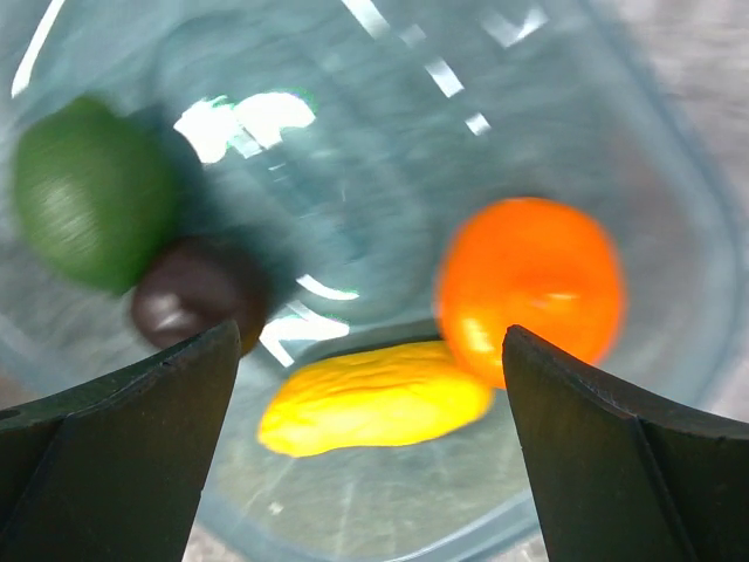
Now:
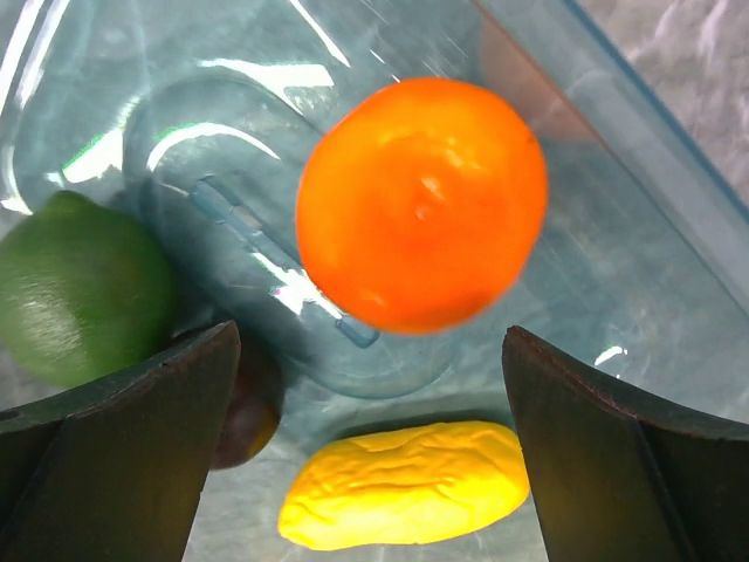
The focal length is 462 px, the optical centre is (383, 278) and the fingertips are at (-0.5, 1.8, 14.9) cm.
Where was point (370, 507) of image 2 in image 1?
[348, 406]
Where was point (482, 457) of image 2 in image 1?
[451, 362]
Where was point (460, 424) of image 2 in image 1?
[432, 342]
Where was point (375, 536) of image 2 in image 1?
[351, 437]
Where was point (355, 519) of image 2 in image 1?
[333, 418]
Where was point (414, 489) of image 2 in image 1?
[389, 389]
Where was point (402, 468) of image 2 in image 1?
[377, 374]
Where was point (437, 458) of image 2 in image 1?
[410, 365]
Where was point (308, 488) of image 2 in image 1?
[289, 397]
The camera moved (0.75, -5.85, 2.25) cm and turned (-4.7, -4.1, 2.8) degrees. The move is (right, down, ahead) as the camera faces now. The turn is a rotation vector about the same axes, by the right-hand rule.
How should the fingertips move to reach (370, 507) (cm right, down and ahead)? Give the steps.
Same point in image 1: (348, 406)
Lens distortion: small
With the camera's turn undone = (348, 406) rotated by (4.7, 4.1, -2.8) degrees = (387, 366)
Parallax in y = 366 - 507 = -141 px
Pixels from centre = 366 - 278 = 88 px
Depth = (focal length * move down - pixels from centre * move ahead) / parallax = (462 * (-5.85) - 88 * 2.25) / (-141) = (-2702.7 - 198) / (-141) = -2900.7 / (-141) = 20.6 cm
Right of the camera = (x - centre x) * depth / focal length = (370 - 383) * 20.6 / 462 = -0.6 cm
Down from the camera = (y - centre y) * depth / focal length = (507 - 278) * 20.6 / 462 = 10.2 cm
From the fingertips = (right, down, depth) - fingertips = (-0.6, 10.2, 20.6) - (-0.5, 1.8, 14.9) = (-0.1, 8.4, 5.7) cm
Between the fingers? no
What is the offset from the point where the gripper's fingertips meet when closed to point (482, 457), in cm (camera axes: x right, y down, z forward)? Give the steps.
Same point in image 1: (451, 362)
Lens distortion: small
With the camera's turn undone = (451, 362) rotated by (4.7, 4.1, -2.8) degrees = (487, 320)
Parallax in y = 320 - 457 = -137 px
Pixels from centre = 320 - 278 = 42 px
Depth = (focal length * move down - pixels from centre * move ahead) / parallax = (462 * (-5.85) - 42 * 2.25) / (-137) = (-2702.7 - 94.5) / (-137) = -2797.2 / (-137) = 20.4 cm
Right of the camera = (x - centre x) * depth / focal length = (482 - 383) * 20.4 / 462 = 4.4 cm
Down from the camera = (y - centre y) * depth / focal length = (457 - 278) * 20.4 / 462 = 7.9 cm
From the fingertips = (right, down, depth) - fingertips = (4.4, 7.9, 20.4) - (-0.5, 1.8, 14.9) = (4.9, 6.1, 5.5) cm
Between the fingers? no
